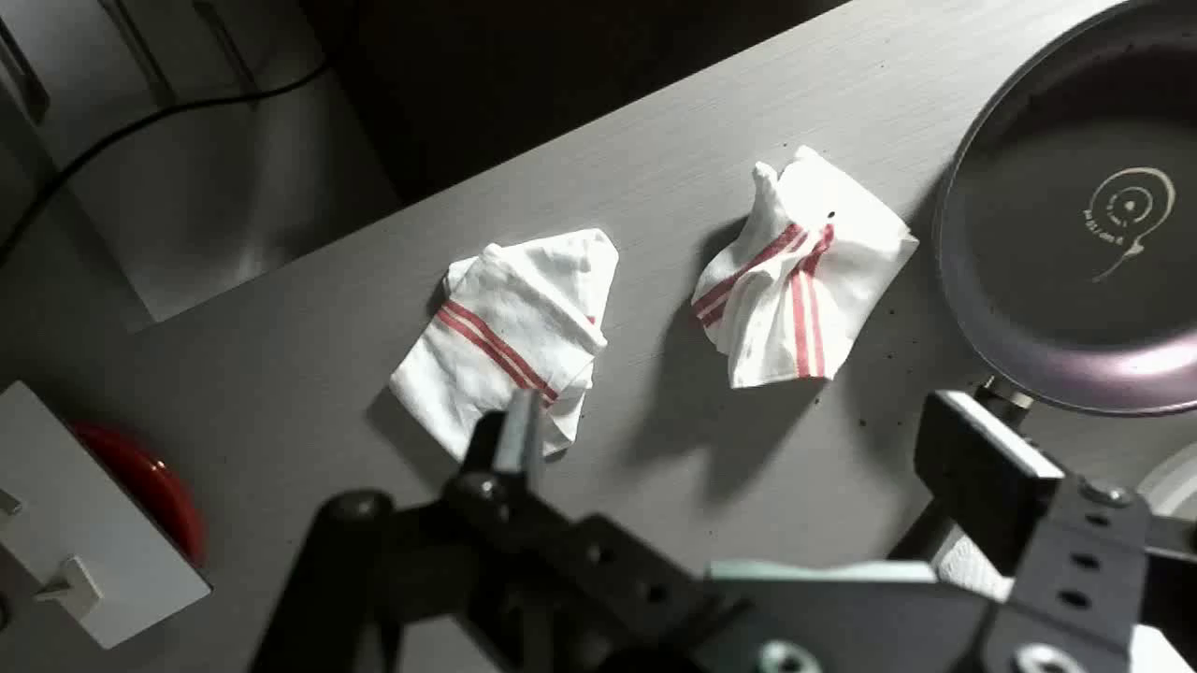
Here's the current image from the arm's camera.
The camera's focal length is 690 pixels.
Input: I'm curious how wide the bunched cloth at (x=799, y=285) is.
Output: 13.0 centimeters.
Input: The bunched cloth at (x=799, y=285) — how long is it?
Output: 19.2 centimeters.
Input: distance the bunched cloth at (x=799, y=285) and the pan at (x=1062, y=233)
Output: 21.5 centimeters.
